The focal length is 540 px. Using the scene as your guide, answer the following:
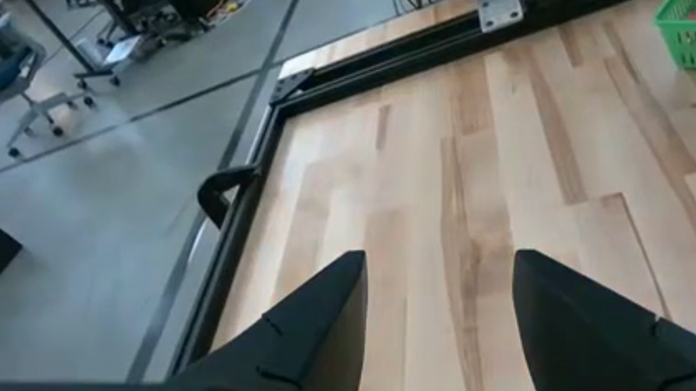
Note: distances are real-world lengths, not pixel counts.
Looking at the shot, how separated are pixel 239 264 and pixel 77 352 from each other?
6.139 feet

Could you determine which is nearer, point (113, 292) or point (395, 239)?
point (395, 239)

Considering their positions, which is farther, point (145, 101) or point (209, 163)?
point (145, 101)

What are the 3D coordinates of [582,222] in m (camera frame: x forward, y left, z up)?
(0.390, -0.176, -0.021)

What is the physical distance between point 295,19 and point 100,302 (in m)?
2.24

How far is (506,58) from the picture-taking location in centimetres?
58.9

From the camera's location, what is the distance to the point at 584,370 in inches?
2.91

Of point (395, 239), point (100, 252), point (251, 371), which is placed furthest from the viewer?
point (100, 252)

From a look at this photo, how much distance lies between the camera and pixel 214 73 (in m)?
3.58

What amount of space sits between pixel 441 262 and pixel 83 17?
5471 millimetres

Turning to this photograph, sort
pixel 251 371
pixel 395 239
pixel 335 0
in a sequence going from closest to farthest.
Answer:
pixel 251 371 → pixel 395 239 → pixel 335 0

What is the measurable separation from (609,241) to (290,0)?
3.94 metres

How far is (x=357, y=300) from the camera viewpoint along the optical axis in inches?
3.51

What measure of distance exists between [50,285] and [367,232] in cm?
250.9

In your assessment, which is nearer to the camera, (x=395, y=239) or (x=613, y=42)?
(x=395, y=239)

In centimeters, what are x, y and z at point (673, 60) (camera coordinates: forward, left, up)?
(46.4, -30.0, 12.4)

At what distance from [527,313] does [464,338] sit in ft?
0.96

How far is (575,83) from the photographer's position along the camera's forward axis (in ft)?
1.65

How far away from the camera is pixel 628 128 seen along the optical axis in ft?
1.42

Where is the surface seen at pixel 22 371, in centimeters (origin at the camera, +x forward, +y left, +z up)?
(217.3, 123.6, -67.2)

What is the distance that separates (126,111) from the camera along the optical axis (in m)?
3.82

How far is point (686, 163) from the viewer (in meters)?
0.38

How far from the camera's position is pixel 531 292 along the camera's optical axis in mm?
92
